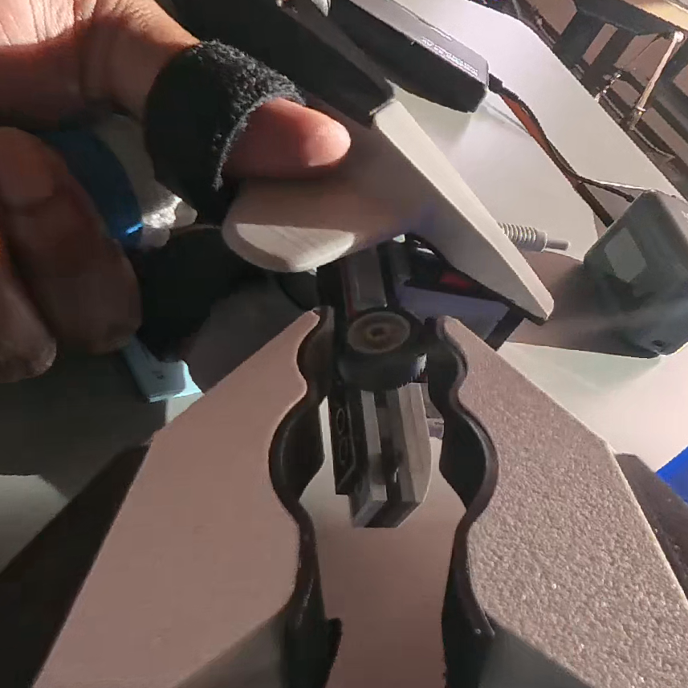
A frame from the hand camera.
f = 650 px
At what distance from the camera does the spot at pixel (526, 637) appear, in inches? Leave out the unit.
2.6
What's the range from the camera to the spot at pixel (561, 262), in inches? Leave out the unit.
15.3
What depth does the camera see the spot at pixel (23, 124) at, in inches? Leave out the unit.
6.2
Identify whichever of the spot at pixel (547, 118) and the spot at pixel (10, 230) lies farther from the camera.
spot at pixel (547, 118)
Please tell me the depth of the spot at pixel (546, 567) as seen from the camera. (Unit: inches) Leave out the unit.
2.9
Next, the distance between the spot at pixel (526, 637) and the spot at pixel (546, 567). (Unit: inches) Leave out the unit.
0.4
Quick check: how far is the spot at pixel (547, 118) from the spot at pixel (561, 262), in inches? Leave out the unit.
8.5
